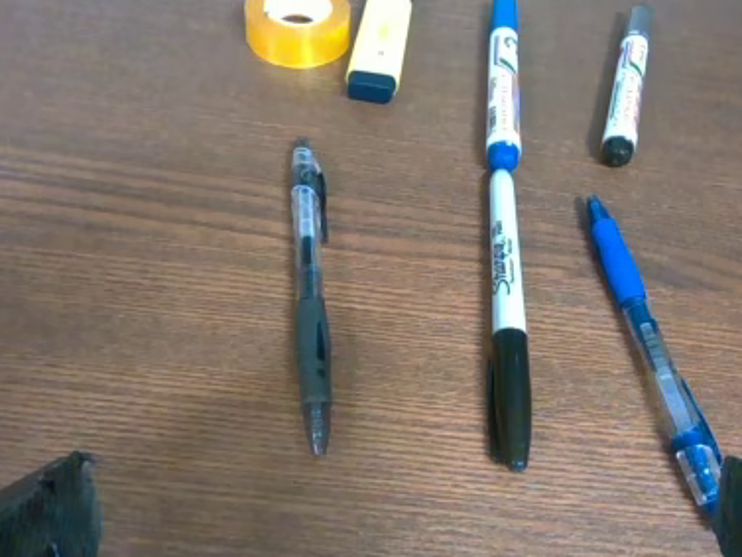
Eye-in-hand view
If a box is put right beside the black pen at (308, 172) on its left-hand side in the picture, is it horizontally closer to the blue pen at (691, 443) than the black pen at (308, 172) is?
Answer: no
Scanning sideways across the image, starting from which edge, right or left, would the blue pen at (691, 443) turn up sooner?
Answer: right
If this photo were rotated 180 degrees, which would then sit nearer the top edge, the black pen at (308, 172) or the blue pen at (691, 443)?
Answer: the blue pen
